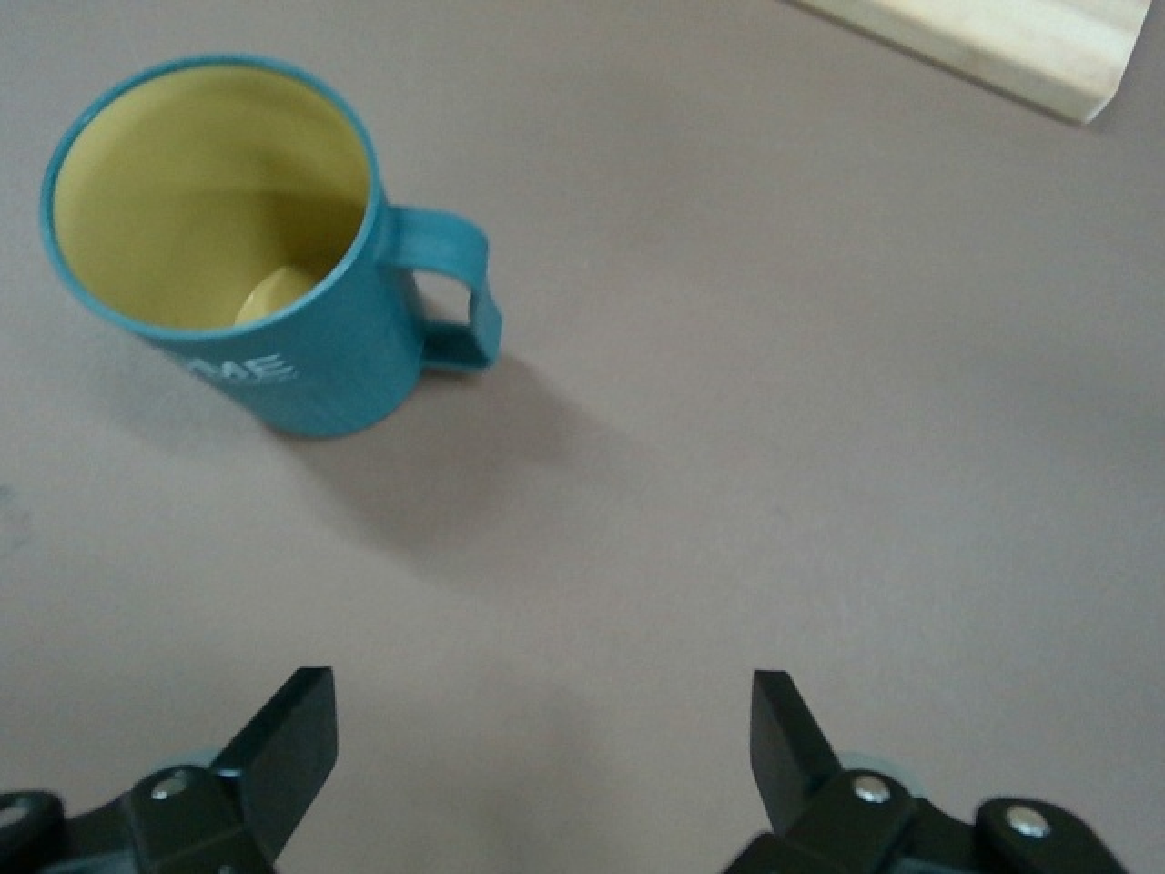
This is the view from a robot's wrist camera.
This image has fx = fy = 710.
- How wide is the cup at <221, 219> from the gripper's point of view, in millimeters? A rough figure will do. Answer in JSON.
- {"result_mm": 72}
- So how far away from us is the cutting board at <1058, 55> in this picture, in millimeters? A rough figure will do. Answer in JSON.
- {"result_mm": 298}
- What's the depth to the cup at <221, 219>, in millimeters? A rough figure will do. Answer in JSON.
- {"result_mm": 233}
